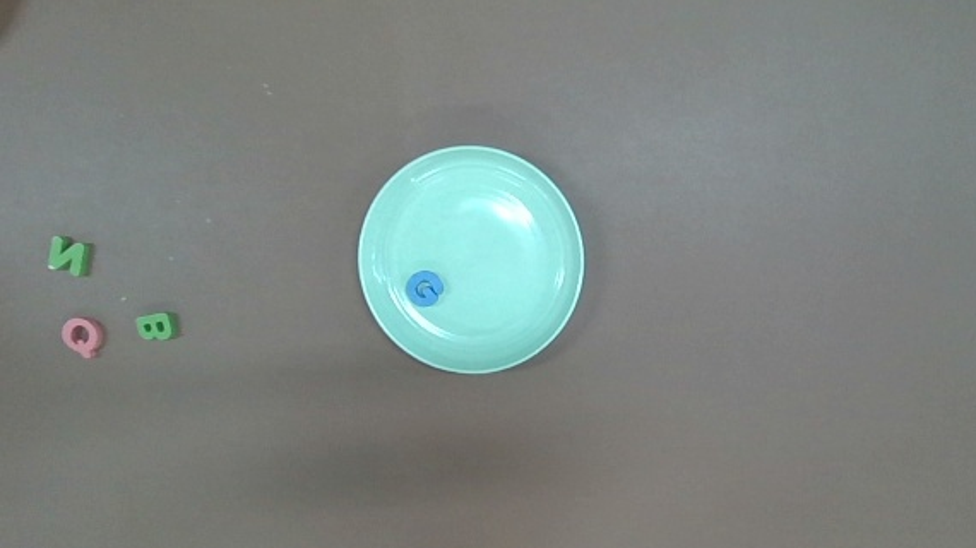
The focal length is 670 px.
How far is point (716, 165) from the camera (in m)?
0.59
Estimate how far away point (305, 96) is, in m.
0.58
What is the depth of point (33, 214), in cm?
60.5
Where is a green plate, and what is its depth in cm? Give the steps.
Pixel: (514, 184)
Endpoints: (471, 146), (471, 374)
Size in pixels = 374 − 146 = 228 px
True size ≈ 19.9 cm
Depth = focal length × true size / size in pixels = 670 × 19.9 / 228 = 58.5 cm
